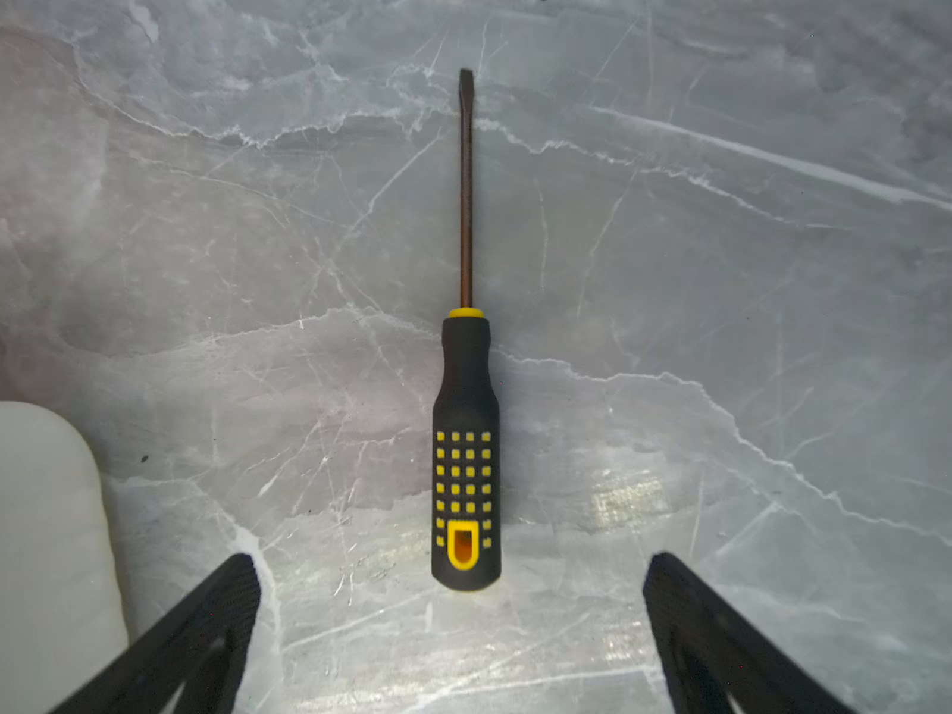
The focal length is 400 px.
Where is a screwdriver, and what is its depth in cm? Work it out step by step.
Pixel: (465, 412)
Endpoints: (466, 69), (466, 590)
Size in pixels = 590 − 69 = 521 px
True size ≈ 19.2 cm
Depth = focal length × true size / size in pixels = 400 × 19.2 / 521 = 14.7 cm
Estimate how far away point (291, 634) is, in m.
0.17
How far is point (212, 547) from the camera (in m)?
0.17
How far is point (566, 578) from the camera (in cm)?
16.0
